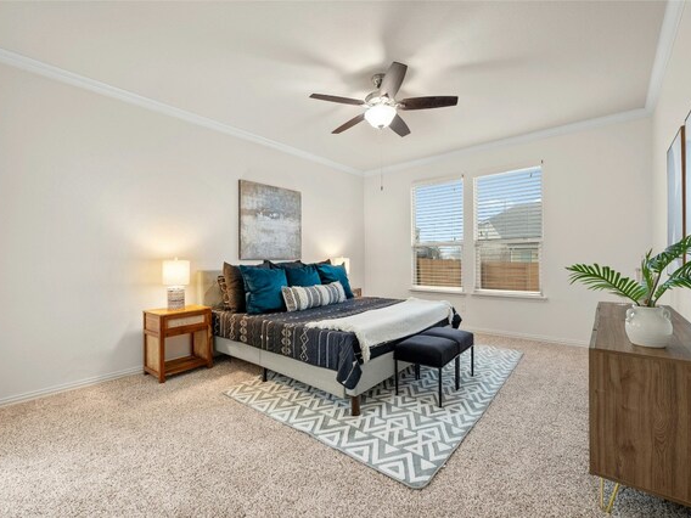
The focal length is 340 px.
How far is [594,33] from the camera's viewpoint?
2.38m

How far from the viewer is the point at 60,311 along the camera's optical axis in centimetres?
294

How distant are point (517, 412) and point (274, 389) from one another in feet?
6.39

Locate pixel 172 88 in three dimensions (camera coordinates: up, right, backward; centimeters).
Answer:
(161, -163, -321)

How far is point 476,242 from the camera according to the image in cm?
487

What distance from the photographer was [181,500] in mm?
1630

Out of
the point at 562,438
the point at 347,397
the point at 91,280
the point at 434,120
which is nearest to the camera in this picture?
the point at 562,438

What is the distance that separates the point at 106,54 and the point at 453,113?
10.6ft

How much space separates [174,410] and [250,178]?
2.86 meters

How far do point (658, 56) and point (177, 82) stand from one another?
13.3ft

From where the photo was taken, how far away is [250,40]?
2.50 meters

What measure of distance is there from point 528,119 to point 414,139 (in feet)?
4.47

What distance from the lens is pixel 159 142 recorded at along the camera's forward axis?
140 inches

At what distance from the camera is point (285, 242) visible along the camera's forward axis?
188 inches

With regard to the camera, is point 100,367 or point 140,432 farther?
point 100,367

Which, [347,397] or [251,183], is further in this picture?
[251,183]

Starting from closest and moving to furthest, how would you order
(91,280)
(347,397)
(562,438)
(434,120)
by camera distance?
(562,438) → (347,397) → (91,280) → (434,120)

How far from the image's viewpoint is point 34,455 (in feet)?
6.61

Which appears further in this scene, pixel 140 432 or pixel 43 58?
pixel 43 58

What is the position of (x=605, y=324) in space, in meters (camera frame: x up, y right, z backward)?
(-0.38, 1.51, -1.92)

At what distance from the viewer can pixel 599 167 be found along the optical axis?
12.8 ft

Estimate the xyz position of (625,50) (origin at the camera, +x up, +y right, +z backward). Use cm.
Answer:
(162, 218, -256)

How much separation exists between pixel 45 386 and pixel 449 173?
5.24 m
